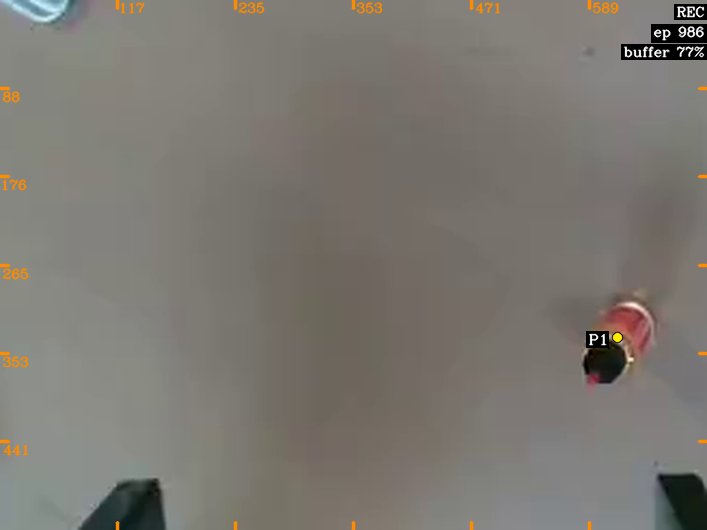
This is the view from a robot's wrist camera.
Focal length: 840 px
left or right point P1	right
